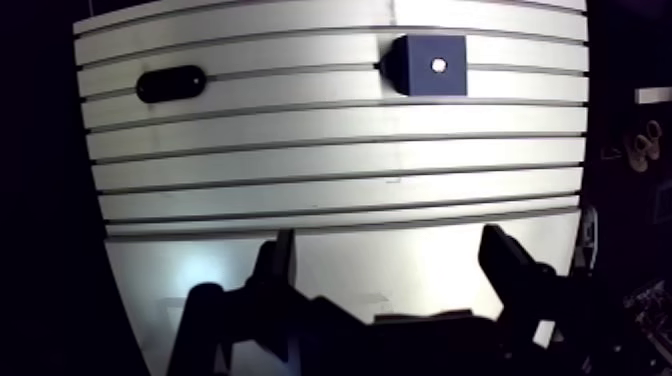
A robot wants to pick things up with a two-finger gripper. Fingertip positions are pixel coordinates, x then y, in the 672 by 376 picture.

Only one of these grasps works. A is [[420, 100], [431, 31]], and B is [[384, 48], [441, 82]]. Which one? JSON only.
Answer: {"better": "A", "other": "finger_hits_object"}

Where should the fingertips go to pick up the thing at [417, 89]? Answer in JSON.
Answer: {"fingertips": [[421, 30], [424, 100]]}

